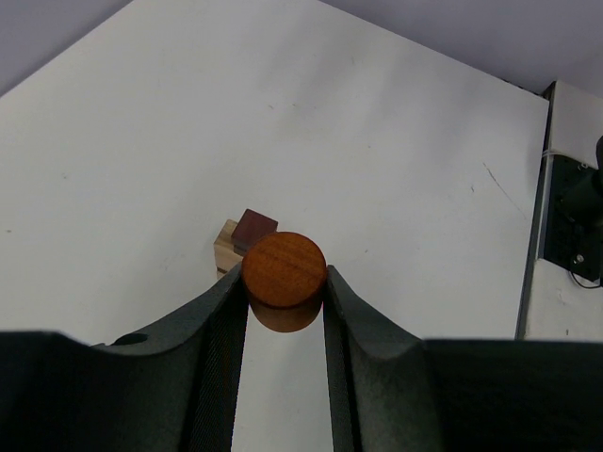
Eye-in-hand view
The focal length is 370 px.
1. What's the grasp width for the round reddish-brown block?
27 mm
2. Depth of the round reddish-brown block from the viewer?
127 mm
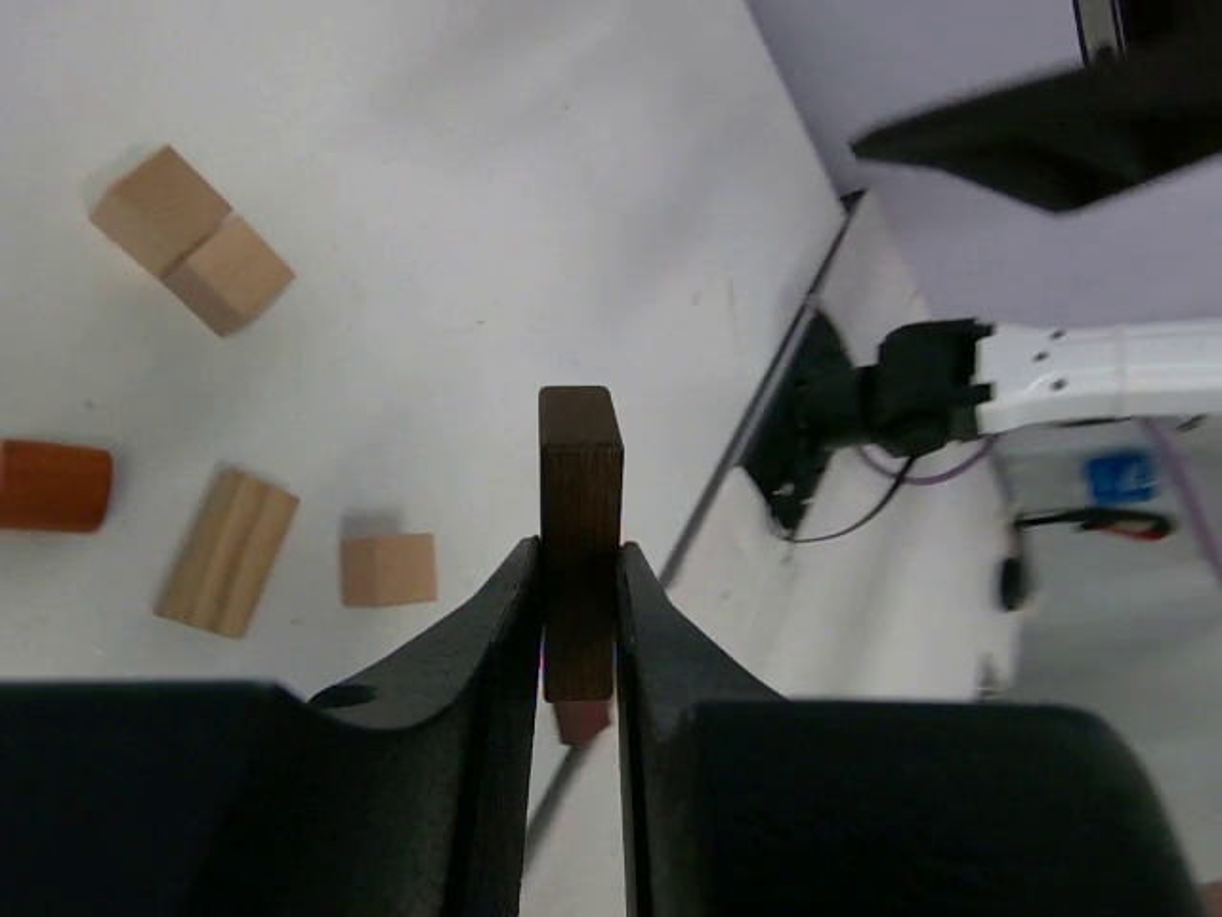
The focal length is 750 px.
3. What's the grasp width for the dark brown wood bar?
14 mm
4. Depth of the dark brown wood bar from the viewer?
136 mm
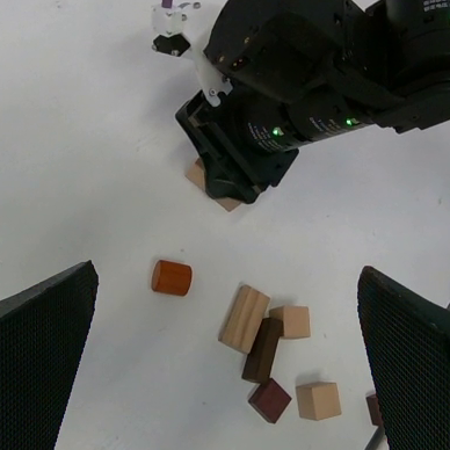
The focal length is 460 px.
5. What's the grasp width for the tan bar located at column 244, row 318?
34 mm
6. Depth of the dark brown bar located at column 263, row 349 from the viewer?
423 mm
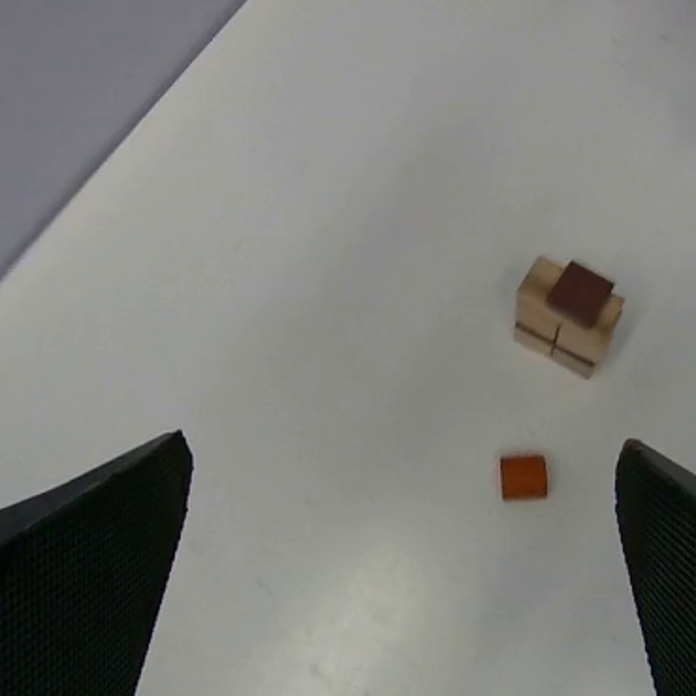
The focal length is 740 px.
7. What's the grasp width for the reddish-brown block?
31 mm
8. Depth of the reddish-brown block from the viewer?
431 mm
